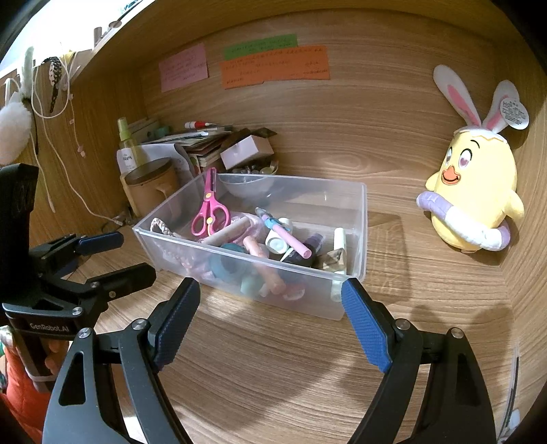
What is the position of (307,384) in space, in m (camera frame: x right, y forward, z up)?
(0.032, 0.138, -0.133)

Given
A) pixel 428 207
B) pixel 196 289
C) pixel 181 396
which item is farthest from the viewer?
pixel 428 207

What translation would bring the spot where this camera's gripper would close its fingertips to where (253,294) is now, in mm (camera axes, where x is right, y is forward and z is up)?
(-18, 78, -33)

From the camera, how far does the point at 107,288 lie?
0.100m

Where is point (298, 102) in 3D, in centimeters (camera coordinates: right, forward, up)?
(5.0, 32.2, 21.7)

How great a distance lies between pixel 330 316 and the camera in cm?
18.3

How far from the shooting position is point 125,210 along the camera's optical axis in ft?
1.415

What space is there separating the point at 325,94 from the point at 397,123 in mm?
131

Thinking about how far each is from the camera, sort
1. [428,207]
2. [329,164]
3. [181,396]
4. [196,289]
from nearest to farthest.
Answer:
[196,289] < [181,396] < [428,207] < [329,164]

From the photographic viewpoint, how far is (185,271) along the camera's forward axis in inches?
9.46

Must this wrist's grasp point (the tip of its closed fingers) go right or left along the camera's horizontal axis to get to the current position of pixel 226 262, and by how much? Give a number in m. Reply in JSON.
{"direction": "left", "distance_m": 0.040}

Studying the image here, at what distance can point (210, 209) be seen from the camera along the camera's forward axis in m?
0.292

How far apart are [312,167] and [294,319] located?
0.933 ft

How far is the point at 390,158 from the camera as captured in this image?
31.4 centimetres

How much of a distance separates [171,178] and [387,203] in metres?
0.376

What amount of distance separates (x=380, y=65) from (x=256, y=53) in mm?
216

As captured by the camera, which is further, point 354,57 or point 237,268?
point 354,57

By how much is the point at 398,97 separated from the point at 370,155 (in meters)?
0.119

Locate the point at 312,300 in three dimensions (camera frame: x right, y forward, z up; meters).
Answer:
(0.038, 0.175, -0.066)

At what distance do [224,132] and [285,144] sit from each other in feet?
0.379

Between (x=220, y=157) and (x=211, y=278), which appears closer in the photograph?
(x=211, y=278)

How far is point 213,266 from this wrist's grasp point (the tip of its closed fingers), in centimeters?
9.2

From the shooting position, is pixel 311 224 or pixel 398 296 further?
pixel 311 224

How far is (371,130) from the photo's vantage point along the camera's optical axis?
301mm

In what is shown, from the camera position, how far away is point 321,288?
15.9cm

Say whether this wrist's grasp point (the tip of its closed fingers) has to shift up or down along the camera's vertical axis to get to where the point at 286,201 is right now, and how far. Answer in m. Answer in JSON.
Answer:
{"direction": "up", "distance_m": 0.073}

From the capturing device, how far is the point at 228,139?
0.331 metres
